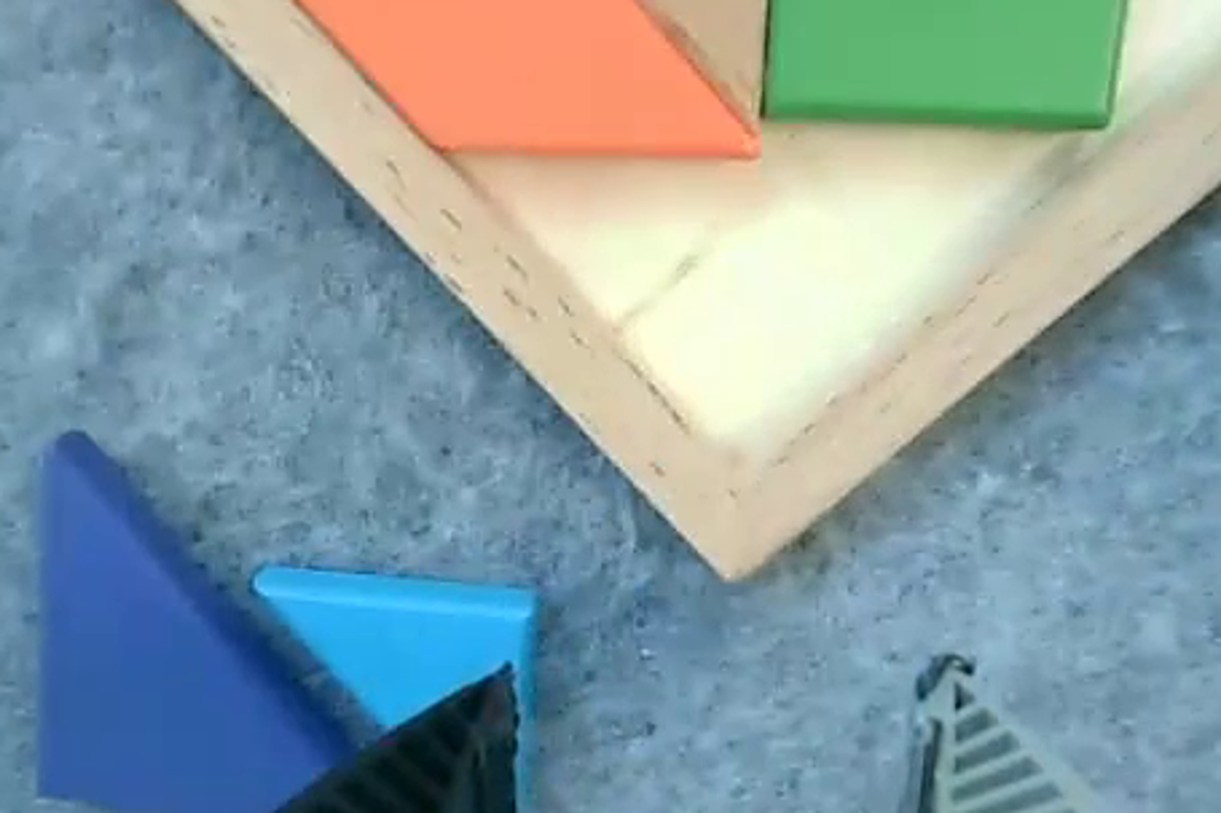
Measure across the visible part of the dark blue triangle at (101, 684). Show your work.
Physical size: about 3.1 cm
Endpoints: (38, 739), (215, 587)
Apparent size = sqrt((215 - 38)^2 + (739 - 587)^2) = 233 px
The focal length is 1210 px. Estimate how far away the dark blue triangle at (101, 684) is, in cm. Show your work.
Distance from the camera = focal length * physical size / apparent size = 1210 * 3.1 / 233 = 16.1 cm
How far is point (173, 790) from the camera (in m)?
0.153
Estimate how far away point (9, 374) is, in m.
0.149
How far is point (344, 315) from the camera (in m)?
0.144
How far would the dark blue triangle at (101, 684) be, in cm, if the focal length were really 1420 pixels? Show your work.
Distance from the camera = focal length * physical size / apparent size = 1420 * 3.1 / 233 = 18.9 cm
